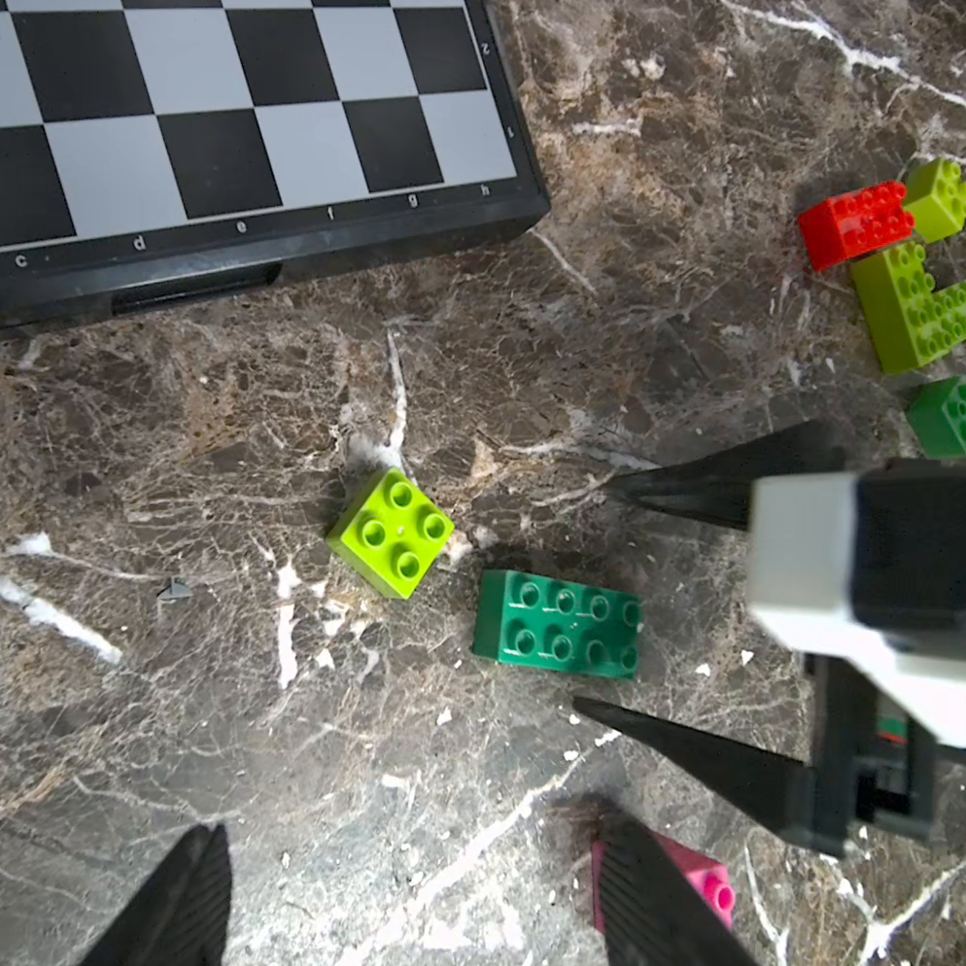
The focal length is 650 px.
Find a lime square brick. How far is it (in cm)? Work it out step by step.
Pixel: (391, 533)
Edge pixels: (359, 572), (427, 497)
Apparent size = sqrt((427 - 359)^2 + (572 - 497)^2) = 101 px
Real size: about 3.4 cm
Depth = focal length * real size / apparent size = 650 * 3.4 / 101 = 21.9 cm
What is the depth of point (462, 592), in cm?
25.5
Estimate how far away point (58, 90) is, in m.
0.190
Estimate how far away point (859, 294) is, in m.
0.379
